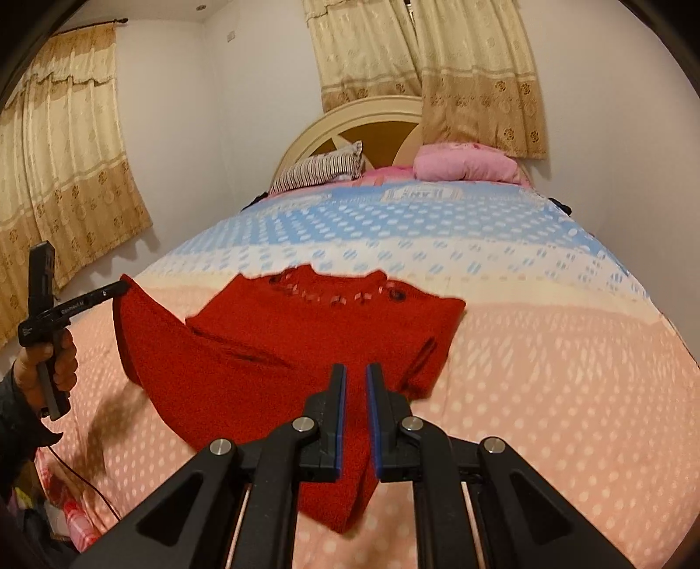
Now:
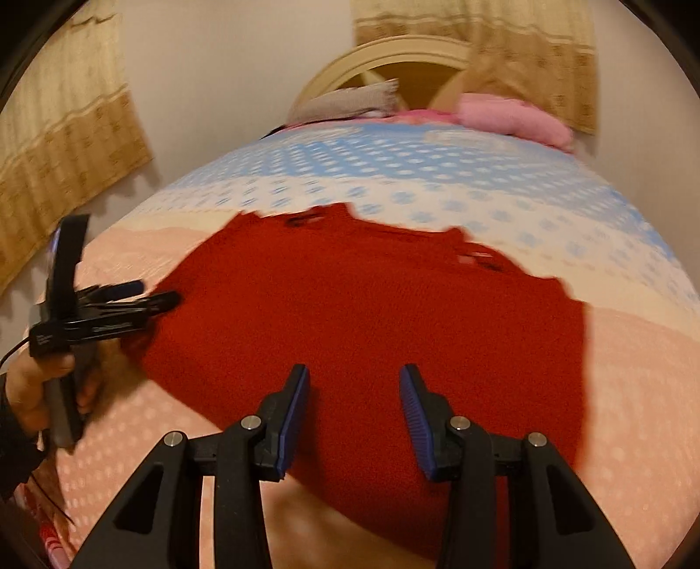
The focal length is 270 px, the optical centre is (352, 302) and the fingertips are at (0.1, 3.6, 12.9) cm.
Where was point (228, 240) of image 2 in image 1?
[230, 296]
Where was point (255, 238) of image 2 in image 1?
[249, 293]
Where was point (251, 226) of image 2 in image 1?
[246, 285]
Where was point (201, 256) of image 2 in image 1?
[213, 308]
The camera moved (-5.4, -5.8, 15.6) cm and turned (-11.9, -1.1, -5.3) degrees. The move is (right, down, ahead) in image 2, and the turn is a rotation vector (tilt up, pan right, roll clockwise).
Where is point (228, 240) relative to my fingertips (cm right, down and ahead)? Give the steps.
In image 1: (230, 296)
Lens distortion: too large to triangulate
Depth: about 28.0 cm
Right of the camera: about -14.2 cm
Down from the camera: about -7.0 cm
From the fingertips = (right, down, depth) - fingertips = (-14.2, -7.0, 28.0) - (0.1, 3.6, 12.9) = (-14.3, -10.6, 15.1) cm
Between the fingers? no
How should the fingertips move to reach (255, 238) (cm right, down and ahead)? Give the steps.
In image 1: (249, 293)
Lens distortion: too large to triangulate
Depth: about 27.8 cm
Right of the camera: about -10.7 cm
Down from the camera: about -7.1 cm
From the fingertips = (right, down, depth) - fingertips = (-10.7, -7.1, 27.8) - (0.1, 3.6, 12.9) = (-10.8, -10.7, 14.9) cm
Between the fingers? no
